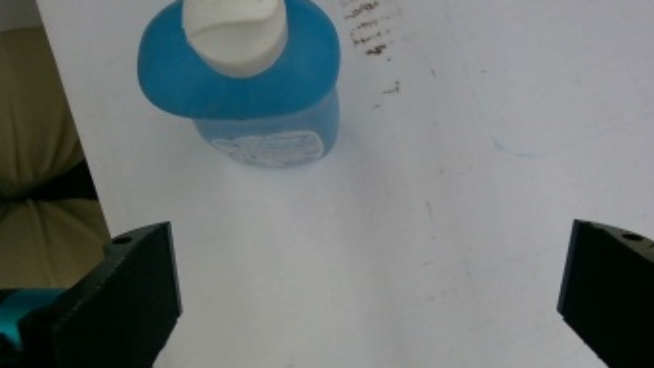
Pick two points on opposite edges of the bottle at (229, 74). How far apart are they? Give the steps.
True size ≈ 7.8 cm
Opposite edges: (140, 74), (336, 74)
Size in pixels = 336 − 140 = 196 px
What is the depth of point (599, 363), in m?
0.312
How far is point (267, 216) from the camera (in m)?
0.314
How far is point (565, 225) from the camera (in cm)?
31.5
